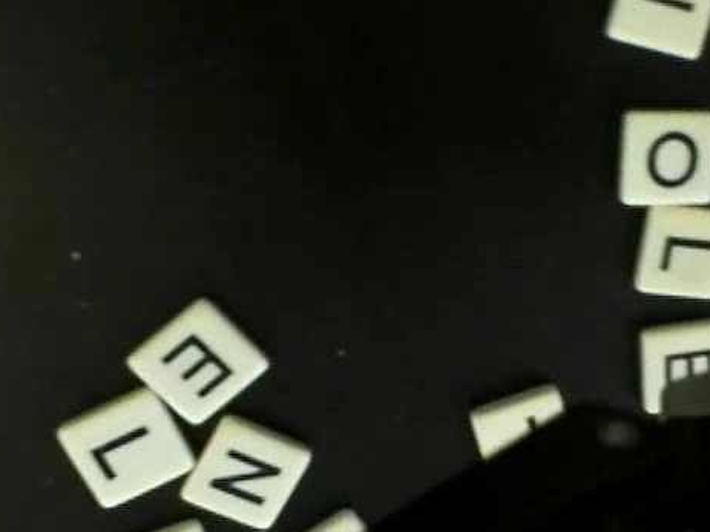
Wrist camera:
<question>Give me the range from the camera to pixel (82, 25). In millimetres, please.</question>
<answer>Around 209 millimetres.</answer>
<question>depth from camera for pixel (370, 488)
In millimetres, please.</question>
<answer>The depth is 241 millimetres.</answer>
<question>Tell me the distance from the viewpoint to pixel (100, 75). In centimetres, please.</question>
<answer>The depth is 21.2 centimetres.</answer>
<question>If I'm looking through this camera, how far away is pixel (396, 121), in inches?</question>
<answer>Roughly 8.5 inches.</answer>
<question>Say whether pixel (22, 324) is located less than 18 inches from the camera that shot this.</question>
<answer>yes</answer>
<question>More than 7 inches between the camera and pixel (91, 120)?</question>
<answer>yes</answer>
